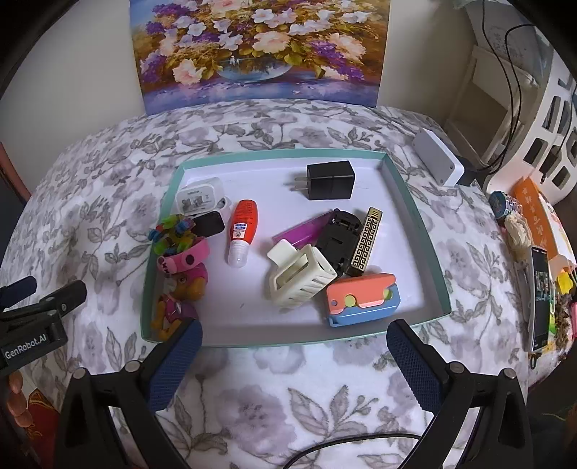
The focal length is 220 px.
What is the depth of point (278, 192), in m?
0.264
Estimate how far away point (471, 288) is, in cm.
21.0
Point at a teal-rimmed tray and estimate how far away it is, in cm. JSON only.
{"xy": [431, 249], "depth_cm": 20.3}
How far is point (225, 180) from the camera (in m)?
0.275
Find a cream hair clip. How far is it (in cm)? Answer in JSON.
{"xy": [299, 276], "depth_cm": 17.0}
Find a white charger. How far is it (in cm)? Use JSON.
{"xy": [200, 197], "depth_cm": 19.1}
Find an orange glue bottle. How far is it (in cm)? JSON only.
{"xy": [242, 227], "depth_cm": 21.5}
